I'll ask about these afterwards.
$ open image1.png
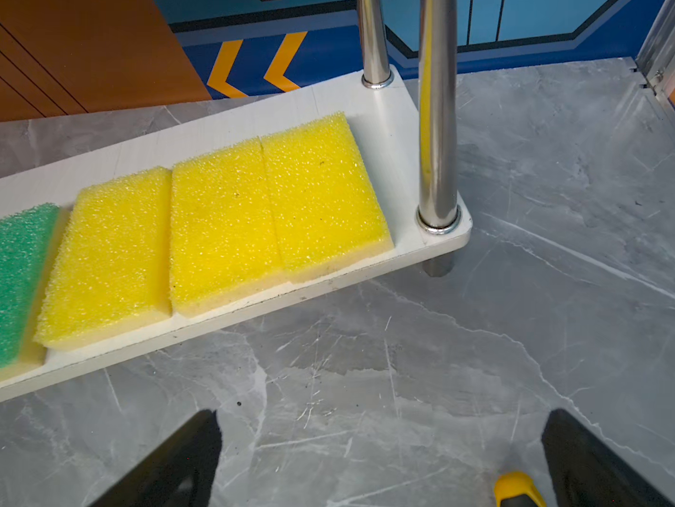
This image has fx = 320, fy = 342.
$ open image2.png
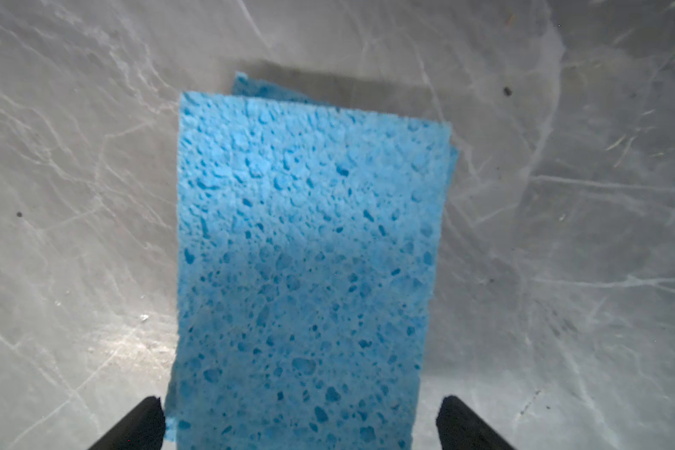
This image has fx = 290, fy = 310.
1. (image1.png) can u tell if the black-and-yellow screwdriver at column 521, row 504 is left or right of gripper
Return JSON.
{"value": "right"}
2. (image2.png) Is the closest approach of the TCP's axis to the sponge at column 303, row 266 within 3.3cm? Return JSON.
{"value": false}
